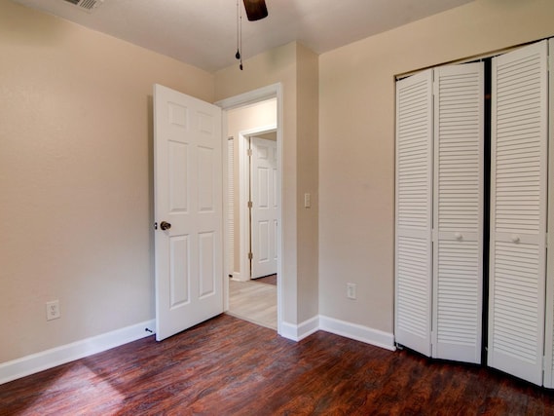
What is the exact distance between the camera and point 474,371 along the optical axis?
1.90m

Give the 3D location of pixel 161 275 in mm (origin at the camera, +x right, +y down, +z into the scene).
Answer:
(-927, 540, 2429)

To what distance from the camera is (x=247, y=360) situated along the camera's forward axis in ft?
6.97

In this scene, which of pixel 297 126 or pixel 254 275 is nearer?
pixel 297 126

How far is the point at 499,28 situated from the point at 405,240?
1475 millimetres

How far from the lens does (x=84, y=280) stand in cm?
225

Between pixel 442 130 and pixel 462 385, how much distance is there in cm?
162

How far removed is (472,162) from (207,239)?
87.6 inches

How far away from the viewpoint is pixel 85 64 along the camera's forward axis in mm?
2242

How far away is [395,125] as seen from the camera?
222 cm

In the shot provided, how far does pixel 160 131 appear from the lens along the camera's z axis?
2.42 meters

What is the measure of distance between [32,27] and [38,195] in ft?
3.61

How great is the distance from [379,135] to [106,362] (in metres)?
2.59

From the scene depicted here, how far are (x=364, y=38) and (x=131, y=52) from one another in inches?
74.6

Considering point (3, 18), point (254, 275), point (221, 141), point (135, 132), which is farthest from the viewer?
point (254, 275)

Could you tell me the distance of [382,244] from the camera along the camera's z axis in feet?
7.53

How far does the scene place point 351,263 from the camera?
8.09 feet

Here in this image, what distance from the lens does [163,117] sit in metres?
2.44

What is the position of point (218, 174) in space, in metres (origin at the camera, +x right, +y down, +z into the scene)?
(-0.57, -0.32, 2.94)

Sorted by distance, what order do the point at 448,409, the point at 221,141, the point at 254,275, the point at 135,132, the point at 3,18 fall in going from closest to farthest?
the point at 448,409, the point at 3,18, the point at 135,132, the point at 221,141, the point at 254,275

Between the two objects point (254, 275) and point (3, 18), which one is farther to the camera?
point (254, 275)

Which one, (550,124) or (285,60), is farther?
(285,60)

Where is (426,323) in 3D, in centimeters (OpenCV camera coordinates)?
(105, 81, 205)
